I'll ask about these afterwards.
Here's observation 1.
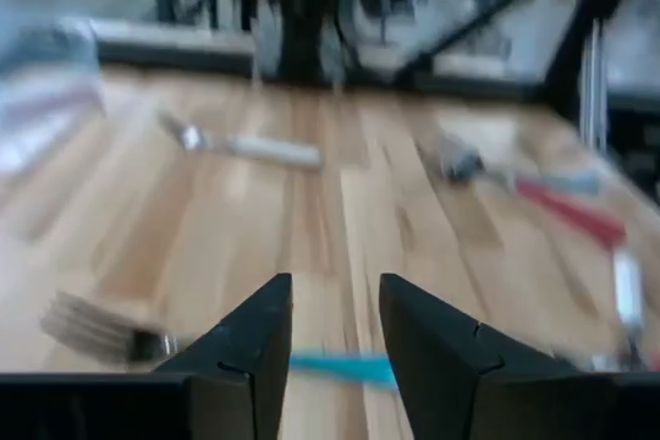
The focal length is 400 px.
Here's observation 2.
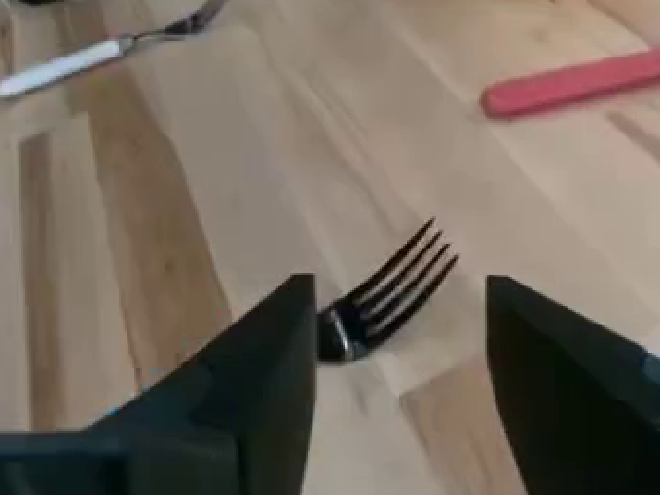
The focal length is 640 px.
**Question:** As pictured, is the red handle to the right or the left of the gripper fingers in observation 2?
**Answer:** right

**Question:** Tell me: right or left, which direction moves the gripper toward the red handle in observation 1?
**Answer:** right

